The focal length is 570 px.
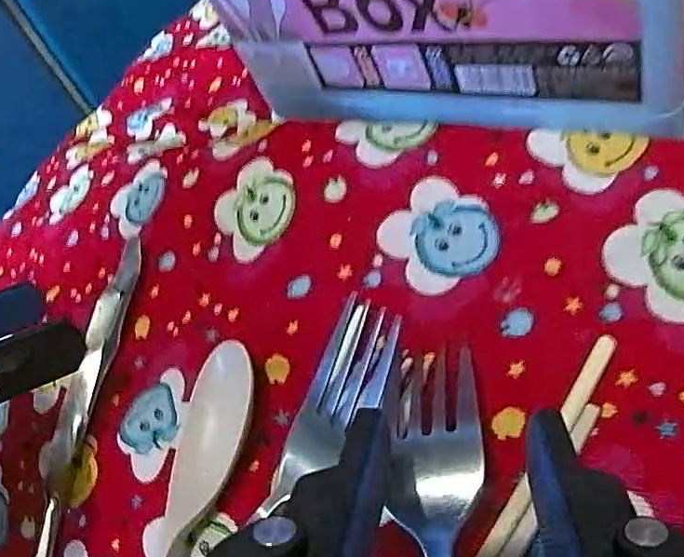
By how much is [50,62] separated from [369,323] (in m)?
0.59

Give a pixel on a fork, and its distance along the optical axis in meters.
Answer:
(440, 472), 0.127 meters

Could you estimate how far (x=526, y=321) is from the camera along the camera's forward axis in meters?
0.15

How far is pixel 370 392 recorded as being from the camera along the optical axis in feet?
0.50

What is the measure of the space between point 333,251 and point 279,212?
0.099 feet

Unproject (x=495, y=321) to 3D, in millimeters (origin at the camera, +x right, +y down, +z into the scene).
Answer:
(43, 12, 157)

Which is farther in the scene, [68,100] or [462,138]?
[68,100]

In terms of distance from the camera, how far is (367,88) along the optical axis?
20.9 centimetres

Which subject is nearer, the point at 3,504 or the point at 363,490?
the point at 363,490

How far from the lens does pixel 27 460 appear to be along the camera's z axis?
0.674 feet

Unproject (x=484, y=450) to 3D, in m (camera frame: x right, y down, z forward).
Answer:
(0.033, 0.042, 0.130)

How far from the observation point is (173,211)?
24.0 centimetres

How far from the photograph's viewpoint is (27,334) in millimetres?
175

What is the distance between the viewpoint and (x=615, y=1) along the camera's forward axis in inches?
5.12

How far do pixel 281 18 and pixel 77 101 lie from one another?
20.33 inches

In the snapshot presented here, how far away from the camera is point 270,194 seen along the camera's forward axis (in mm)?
213

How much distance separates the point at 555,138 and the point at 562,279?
2.10 inches
